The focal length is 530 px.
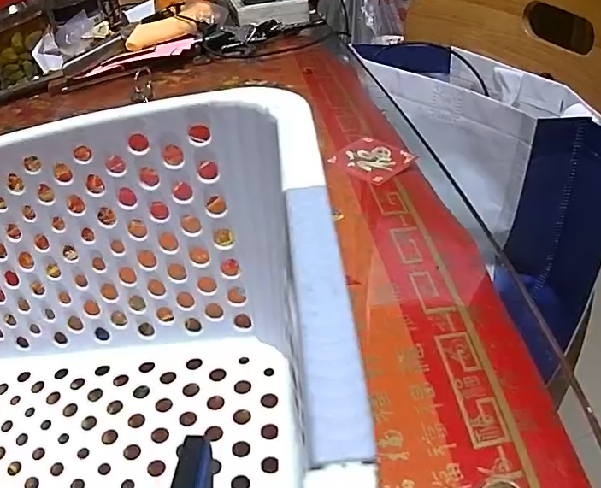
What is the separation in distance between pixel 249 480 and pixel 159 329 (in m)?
0.087

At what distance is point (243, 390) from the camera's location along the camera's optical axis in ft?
0.747

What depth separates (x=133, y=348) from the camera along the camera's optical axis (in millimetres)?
246

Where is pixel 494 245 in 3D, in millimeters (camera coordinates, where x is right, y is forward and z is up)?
(119, 307, 1)

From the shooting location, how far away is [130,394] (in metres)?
0.226

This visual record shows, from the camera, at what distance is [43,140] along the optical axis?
0.187 metres

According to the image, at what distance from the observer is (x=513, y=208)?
50.8 cm

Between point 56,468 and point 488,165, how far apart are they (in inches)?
18.19

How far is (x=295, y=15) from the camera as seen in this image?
670 millimetres

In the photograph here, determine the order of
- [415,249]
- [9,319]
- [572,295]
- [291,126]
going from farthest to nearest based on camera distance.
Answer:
[572,295] → [415,249] → [9,319] → [291,126]

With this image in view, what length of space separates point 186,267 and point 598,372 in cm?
124.3

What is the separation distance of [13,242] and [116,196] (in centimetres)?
5.8

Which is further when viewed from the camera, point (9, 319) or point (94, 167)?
point (9, 319)

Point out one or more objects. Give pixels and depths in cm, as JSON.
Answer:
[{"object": "white basket", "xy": [317, 277], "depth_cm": 10.4}, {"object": "red-and-gold tabletop runner", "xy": [444, 387], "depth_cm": 23.2}, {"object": "small red diamond sticker", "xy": [370, 161], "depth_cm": 39.3}]

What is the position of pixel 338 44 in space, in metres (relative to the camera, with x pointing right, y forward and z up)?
(0.049, 0.622, 0.251)

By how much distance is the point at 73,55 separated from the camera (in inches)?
24.80

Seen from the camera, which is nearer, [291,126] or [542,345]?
[291,126]

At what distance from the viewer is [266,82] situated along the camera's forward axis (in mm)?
535
